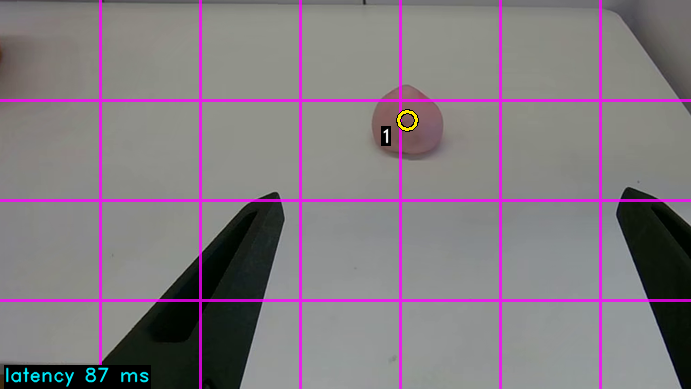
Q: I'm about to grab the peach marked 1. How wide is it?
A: 0.063 m
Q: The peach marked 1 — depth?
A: 0.371 m
